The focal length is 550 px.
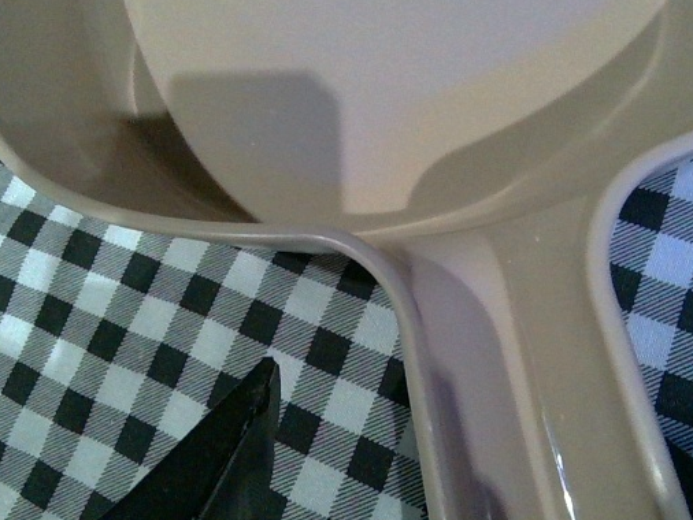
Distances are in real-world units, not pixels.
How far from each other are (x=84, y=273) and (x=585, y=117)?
152 millimetres

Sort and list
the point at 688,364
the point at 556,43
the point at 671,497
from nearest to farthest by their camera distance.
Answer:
the point at 671,497 < the point at 688,364 < the point at 556,43

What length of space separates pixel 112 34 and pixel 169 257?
8.0 cm

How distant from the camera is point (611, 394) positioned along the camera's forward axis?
71mm

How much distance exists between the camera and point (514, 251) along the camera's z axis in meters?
0.090

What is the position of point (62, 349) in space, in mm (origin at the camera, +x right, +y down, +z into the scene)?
(-83, 26, 161)

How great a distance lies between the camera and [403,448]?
13.4 cm

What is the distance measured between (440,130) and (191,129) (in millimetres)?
76

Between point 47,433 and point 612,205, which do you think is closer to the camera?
point 612,205

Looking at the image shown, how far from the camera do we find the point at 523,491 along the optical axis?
3.07 inches

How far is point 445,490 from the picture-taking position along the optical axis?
73mm

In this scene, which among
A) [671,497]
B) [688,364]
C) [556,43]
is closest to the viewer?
[671,497]

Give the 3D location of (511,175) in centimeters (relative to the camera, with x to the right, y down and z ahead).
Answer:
(4.5, -2.3, 14.8)

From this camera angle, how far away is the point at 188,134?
170mm

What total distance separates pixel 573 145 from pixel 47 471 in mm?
170

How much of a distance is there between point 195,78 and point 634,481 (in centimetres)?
15.9

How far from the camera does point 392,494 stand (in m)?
0.131

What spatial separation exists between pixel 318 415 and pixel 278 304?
32 millimetres

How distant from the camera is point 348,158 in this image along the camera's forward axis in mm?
158

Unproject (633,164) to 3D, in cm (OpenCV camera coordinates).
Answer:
(4.0, -1.3, 7.5)

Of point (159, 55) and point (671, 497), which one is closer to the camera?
point (671, 497)

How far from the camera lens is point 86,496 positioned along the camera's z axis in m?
0.148

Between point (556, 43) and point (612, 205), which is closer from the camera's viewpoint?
point (612, 205)
